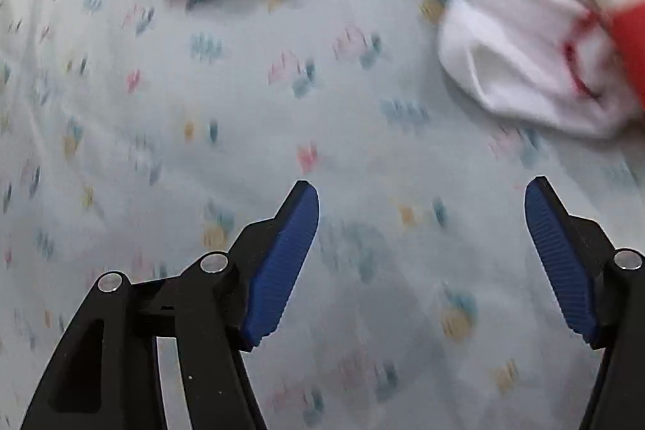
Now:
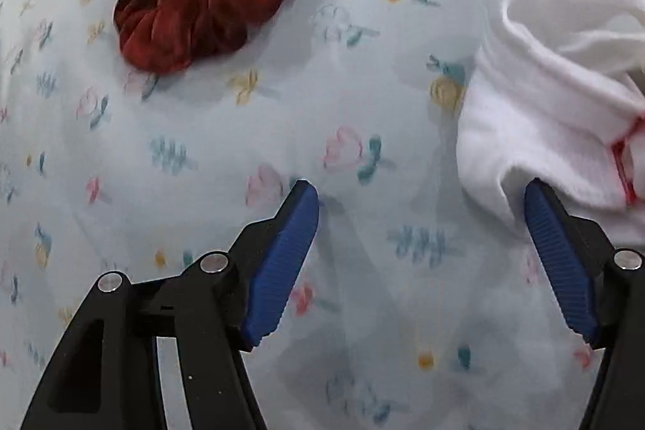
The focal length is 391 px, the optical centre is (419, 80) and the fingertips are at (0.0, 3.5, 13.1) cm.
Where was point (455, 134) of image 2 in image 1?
[438, 34]
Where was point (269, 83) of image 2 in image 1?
out of view
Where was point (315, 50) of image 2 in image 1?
out of view
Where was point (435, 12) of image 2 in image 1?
out of view
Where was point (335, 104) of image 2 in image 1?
[346, 13]
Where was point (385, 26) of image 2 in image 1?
out of view
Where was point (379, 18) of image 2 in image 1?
out of view
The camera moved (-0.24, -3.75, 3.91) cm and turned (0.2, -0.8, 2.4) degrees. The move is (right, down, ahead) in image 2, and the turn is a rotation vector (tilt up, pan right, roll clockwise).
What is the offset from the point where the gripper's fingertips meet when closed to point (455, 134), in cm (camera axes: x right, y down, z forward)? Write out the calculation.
Same point in image 1: (438, 34)
Lens distortion: small
Corrected for the turn = (438, 34) rotated by (-0.2, 0.8, -2.4) degrees = (442, 34)
Parallax in y = 34 − 134 = -100 px
Pixels from centre = 34 − 80 = -46 px
Depth = (focal length × move down − pixels from centre × move ahead) ÷ parallax = (391 × (-3.75) − (-46) × 3.91) ÷ (-100) = (-1466.25 − (-179.86)) ÷ (-100) = -1286.39 ÷ (-100) = 12.9 cm
Right of the camera = (x − centre x) × depth ÷ focal length = (455 − 419) × 12.9 ÷ 391 = 1.2 cm
Down from the camera = (y − centre y) × depth ÷ focal length = (134 − 80) × 12.9 ÷ 391 = 1.8 cm
Offset = (right, down, depth) − fingertips = (1.2, 1.8, 12.9) − (0.0, 3.5, 13.1) = (1.2, -1.7, -0.2) cm
Between the fingers? maybe
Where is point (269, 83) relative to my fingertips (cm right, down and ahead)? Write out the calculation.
Same point in image 1: out of view, so can't triangulate
Depth ≈ 13.8 cm
Right of the camera ≈ -5.6 cm
Down from the camera ≈ 0.1 cm
Offset = (right, down, depth) − fingertips = (-5.6, 0.1, 13.8) − (0.0, 3.5, 13.1) = (-5.6, -3.4, 0.7) cm
Between the fingers? no
